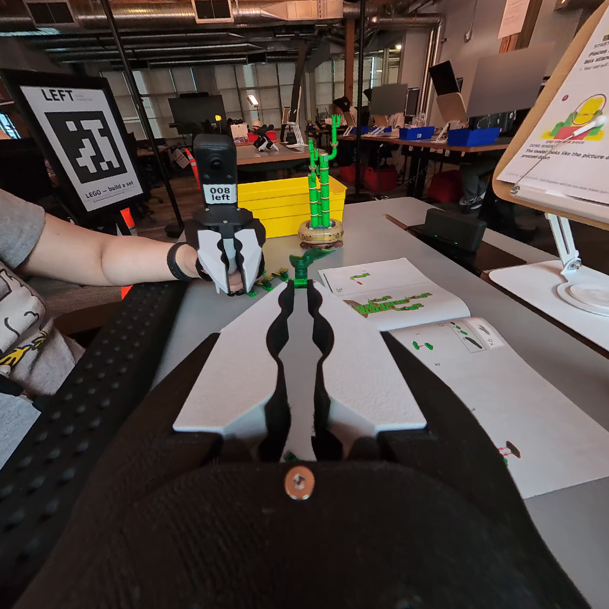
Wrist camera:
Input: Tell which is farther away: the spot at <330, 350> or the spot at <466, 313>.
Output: spot at <466, 313>
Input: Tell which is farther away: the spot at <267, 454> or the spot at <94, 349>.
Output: spot at <94, 349>
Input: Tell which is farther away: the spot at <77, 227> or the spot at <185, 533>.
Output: spot at <77, 227>
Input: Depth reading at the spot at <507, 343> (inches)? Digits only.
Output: 12.0
